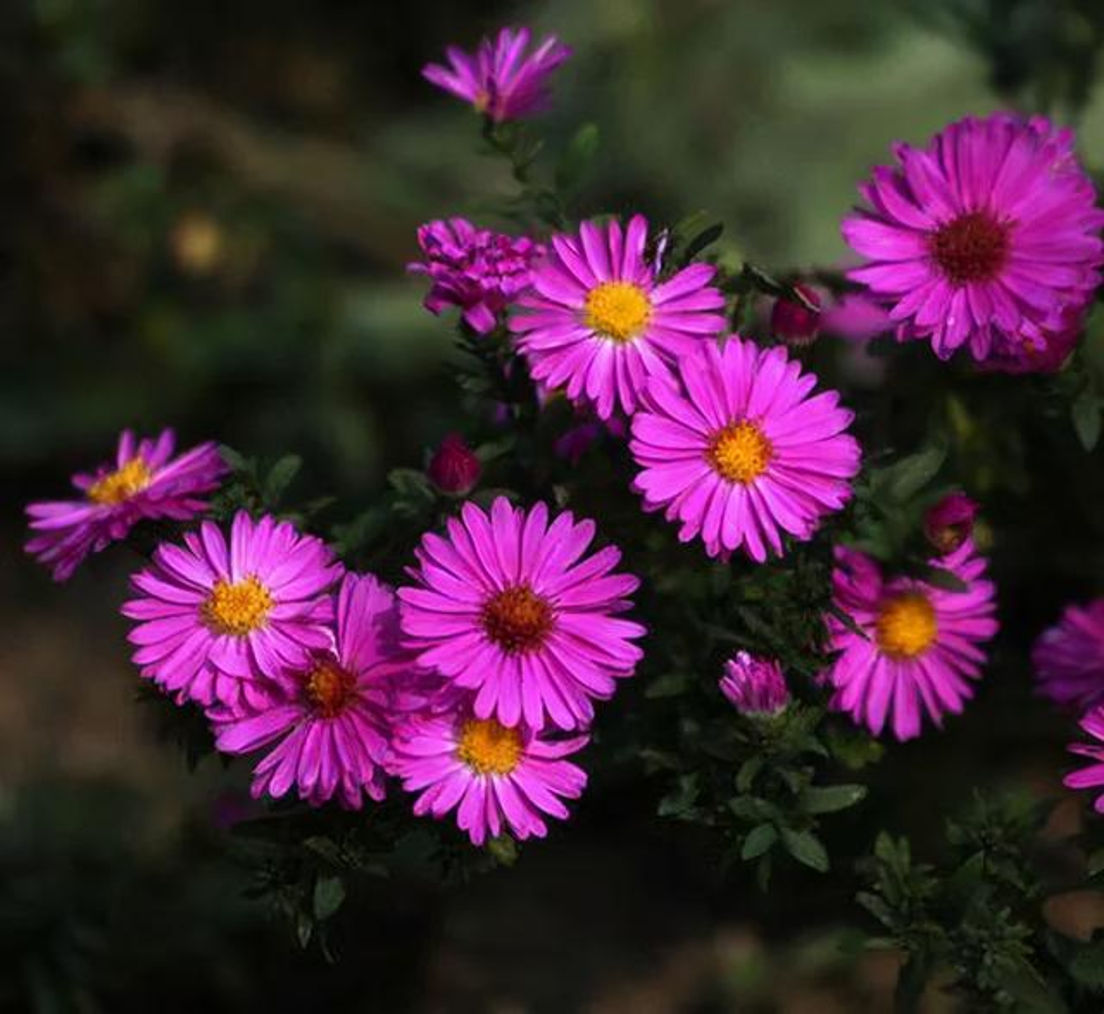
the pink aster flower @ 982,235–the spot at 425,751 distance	0.12 m.
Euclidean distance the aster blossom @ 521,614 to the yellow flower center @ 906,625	0.07 m.
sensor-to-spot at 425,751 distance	0.39 m.
